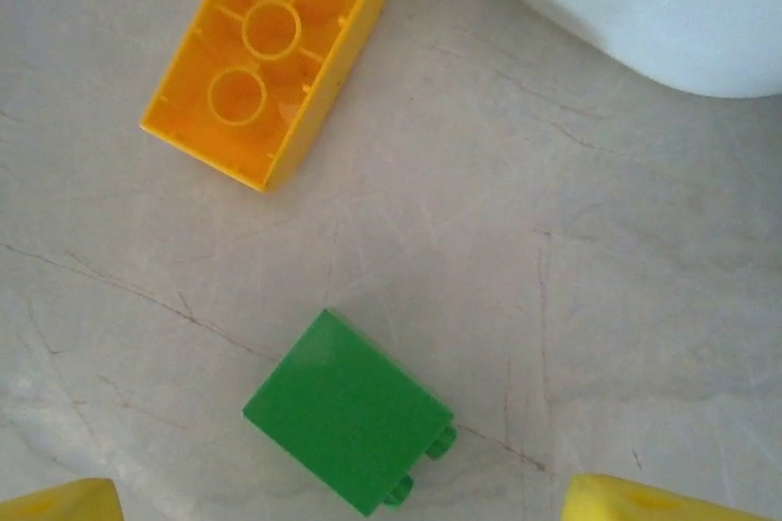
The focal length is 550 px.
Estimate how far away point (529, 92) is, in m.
0.133
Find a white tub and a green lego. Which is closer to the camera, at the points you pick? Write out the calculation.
White tub: at (696, 28), depth ~ 9.5 cm
Green lego: at (339, 406), depth ~ 12.3 cm
Depths: 9.5 < 12.3
Closer to the camera: white tub
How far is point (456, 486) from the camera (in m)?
0.137
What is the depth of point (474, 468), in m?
0.137
